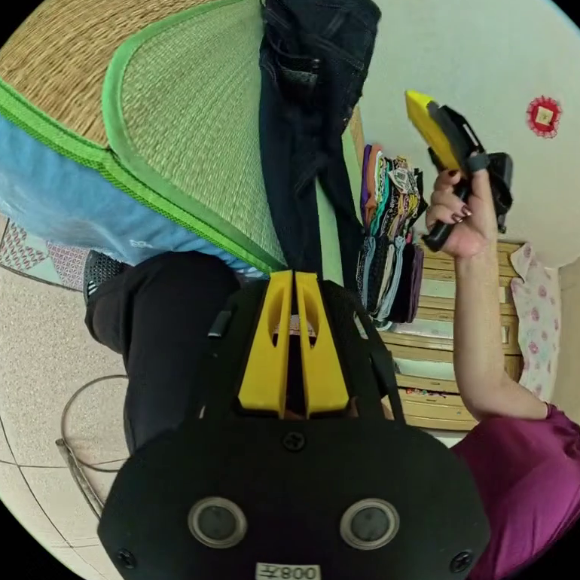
Between pixel column 439, row 372 and pixel column 369, row 136, the more distant from the lens is pixel column 439, row 372.
From the lens, pixel column 382, row 200 is about 1114 mm away.
Pixel column 402, row 444 has a depth from the camera of 46 mm.
The estimated depth of pixel column 425, row 277 from the camera is 2086 mm.
